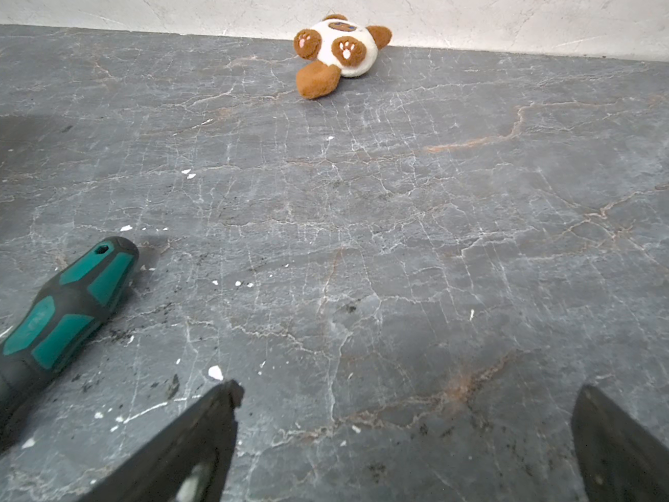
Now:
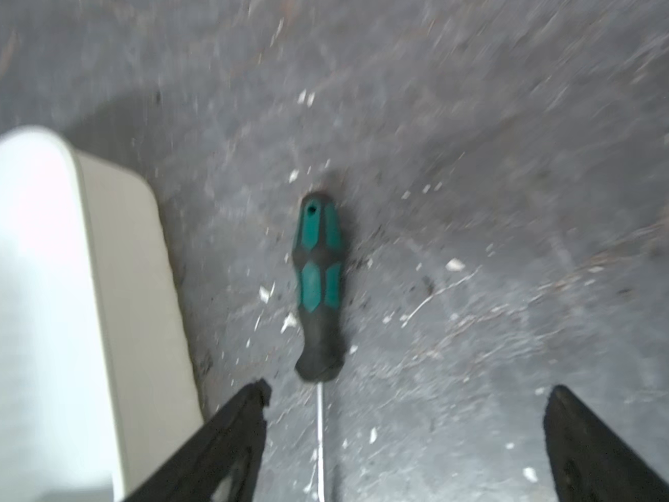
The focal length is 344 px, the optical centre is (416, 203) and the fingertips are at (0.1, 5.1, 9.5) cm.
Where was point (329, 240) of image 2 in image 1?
[95, 285]
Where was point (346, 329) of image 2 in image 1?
[42, 411]
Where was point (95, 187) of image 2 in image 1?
out of view
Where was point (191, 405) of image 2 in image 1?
out of view
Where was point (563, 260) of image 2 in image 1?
[327, 406]
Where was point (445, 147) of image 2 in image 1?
[277, 253]
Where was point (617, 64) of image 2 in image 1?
[446, 240]
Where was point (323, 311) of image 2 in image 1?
[23, 363]
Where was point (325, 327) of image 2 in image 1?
[10, 385]
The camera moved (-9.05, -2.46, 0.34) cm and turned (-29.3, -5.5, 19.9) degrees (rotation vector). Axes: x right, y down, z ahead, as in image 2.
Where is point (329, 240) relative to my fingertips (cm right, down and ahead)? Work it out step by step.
Same point in image 1: (95, 285)
Lens distortion: small
With the camera's turn undone = (95, 285) rotated by (29.3, 5.5, -19.9) degrees = (179, 197)
Disparity in x = 179 − 329 = -150 px
Pixels from centre = 179 − 416 = -237 px
Depth = (focal length × move right − pixels from centre × move ahead) / disparity = (344 × (-9.05) − (-237) × 0.34) / (-150) = (-3113.2 − (-80.58)) / (-150) = -3032.62 / (-150) = 20.2 cm
Right of the camera ≈ -5.1 cm
Down from the camera ≈ 2.0 cm
Offset = (right, down, depth) − fingertips = (-5.1, 2.0, 20.2) − (0.1, 5.1, 9.5) = (-5.2, -3.1, 10.7) cm
Between the fingers? no
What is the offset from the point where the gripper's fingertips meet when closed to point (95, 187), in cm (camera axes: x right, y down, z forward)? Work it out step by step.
Same point in image 1: out of view, so can't triangulate
Depth ≈ 20.6 cm
Right of the camera = (x − centre x) × depth / focal length = (95 − 416) × 20.6 / 344 = -19.2 cm
Down from the camera = (y − centre y) × depth / focal length = (187 − 203) × 20.6 / 344 = -1.0 cm
Offset = (right, down, depth) − fingertips = (-19.2, -1.0, 20.6) − (0.1, 5.1, 9.5) = (-19.3, -6.1, 11.1) cm
Between the fingers? no
